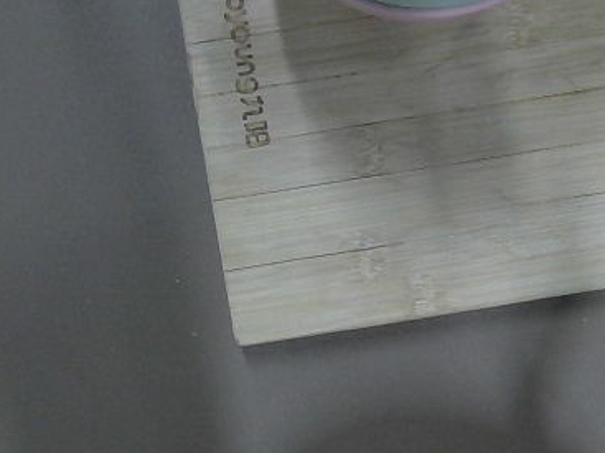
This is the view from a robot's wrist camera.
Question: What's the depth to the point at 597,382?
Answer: 33.9 centimetres

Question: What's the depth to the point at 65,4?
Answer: 35.4 centimetres

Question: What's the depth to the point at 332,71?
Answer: 33.2 centimetres

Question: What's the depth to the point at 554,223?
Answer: 32.6 centimetres

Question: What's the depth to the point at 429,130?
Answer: 32.9 centimetres

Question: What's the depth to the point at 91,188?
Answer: 35.2 centimetres

